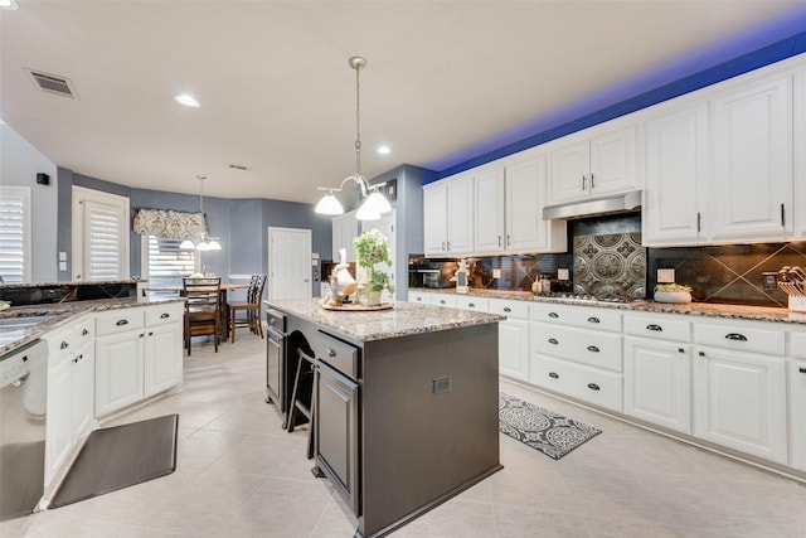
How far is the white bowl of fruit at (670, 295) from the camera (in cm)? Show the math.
Edges: (653, 293), (691, 294)
Physical size ≈ 29.4 cm
Size in the image = √((691 − 653)² + (294 − 293)²) = 38 px
Focal length ≈ 330 px
Distance from the camera = focal length × physical size / size in the image = 330 × 29.4 / 38 = 255.3 cm
